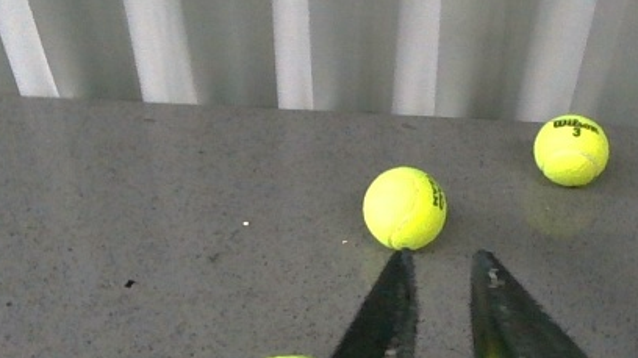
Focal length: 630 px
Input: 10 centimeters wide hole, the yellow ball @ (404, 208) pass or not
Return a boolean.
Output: true
